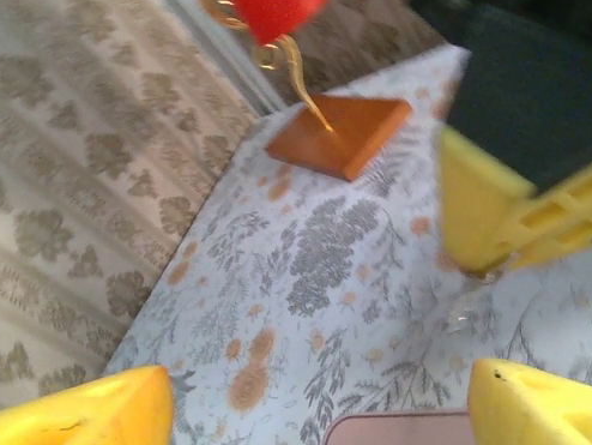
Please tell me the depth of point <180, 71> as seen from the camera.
About 76.8 centimeters.
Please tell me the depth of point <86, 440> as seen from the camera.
About 6.6 centimeters.
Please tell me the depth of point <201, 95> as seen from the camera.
About 79.4 centimeters.
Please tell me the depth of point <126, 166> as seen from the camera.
About 67.7 centimeters.
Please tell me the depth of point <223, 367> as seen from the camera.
About 46.5 centimeters.
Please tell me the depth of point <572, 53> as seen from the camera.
About 10.1 centimeters.
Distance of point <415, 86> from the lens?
About 59.1 centimeters.
